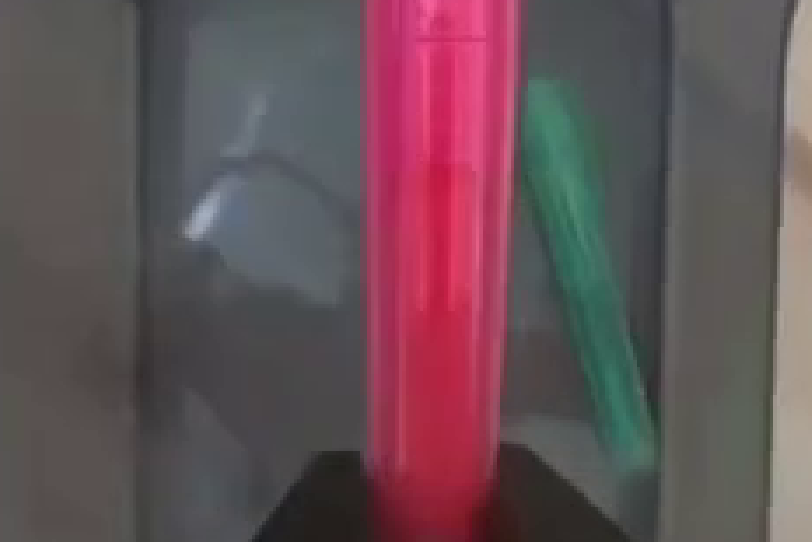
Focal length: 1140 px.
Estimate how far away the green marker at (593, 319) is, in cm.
25.6
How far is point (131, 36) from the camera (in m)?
0.26
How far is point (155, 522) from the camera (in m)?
0.27
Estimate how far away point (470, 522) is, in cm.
9.0
